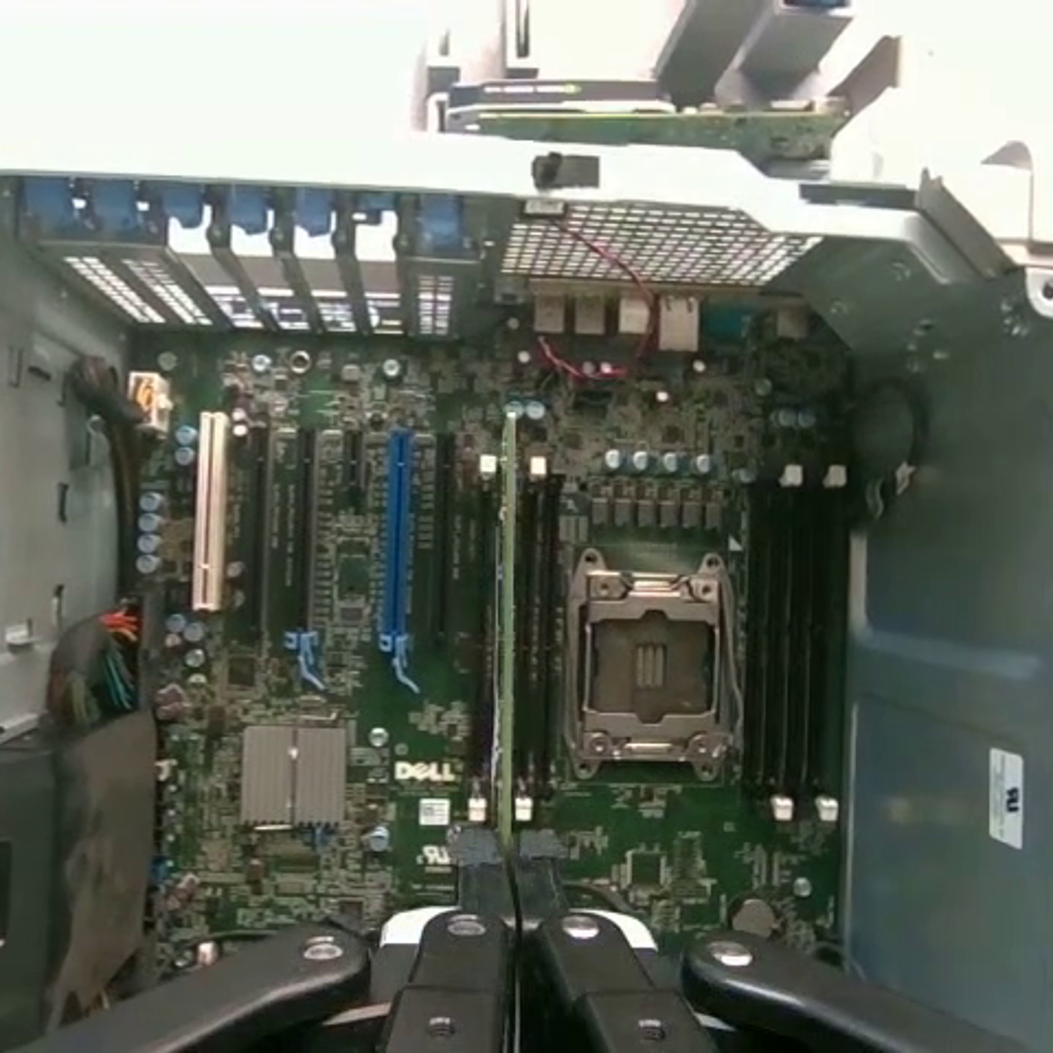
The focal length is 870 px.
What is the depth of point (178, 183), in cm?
26.0
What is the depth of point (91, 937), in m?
0.296
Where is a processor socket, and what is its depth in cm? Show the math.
Pixel: (646, 630)
Edges: (648, 573), (648, 760)
Span in pixels = 760 - 573 = 187 px
Real span: about 8.3 cm
Depth = focal length * real span / span in pixels = 870 * 8.3 / 187 = 38.6 cm
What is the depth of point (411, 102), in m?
0.409
